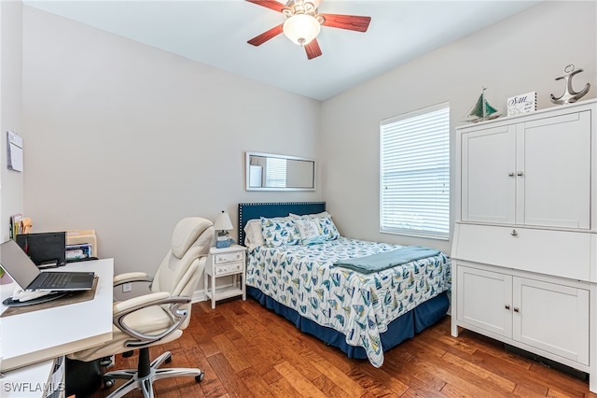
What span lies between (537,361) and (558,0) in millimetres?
2852

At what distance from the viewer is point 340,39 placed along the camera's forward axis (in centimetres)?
265

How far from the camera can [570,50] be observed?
6.79ft

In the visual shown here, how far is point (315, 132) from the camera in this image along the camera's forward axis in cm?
434

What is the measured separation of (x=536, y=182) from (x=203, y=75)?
11.4ft

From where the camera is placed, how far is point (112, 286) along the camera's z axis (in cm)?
146

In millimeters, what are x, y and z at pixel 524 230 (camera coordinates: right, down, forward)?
(1709, 236, 1955)

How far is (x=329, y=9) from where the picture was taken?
88.0 inches

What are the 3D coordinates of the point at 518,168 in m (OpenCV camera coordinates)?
(1.70, -0.23, 2.00)

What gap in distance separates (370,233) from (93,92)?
3524 millimetres

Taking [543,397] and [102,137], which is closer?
[543,397]

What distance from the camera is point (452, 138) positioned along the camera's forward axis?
2.76 meters

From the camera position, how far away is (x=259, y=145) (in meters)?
3.65

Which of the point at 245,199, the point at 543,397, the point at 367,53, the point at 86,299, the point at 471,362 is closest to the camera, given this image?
the point at 86,299

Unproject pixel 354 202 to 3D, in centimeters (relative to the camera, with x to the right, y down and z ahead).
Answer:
(83, 5, 382)

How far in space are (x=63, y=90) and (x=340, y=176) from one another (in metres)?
3.34

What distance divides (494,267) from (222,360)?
2269 millimetres

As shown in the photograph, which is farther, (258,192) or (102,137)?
(258,192)

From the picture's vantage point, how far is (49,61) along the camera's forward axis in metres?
2.33

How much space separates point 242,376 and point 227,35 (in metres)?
3.03

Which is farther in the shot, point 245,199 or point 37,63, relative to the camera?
point 245,199

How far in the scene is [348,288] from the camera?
1.97 meters

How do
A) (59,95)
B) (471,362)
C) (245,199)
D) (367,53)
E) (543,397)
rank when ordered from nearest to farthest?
(543,397) < (471,362) < (59,95) < (367,53) < (245,199)
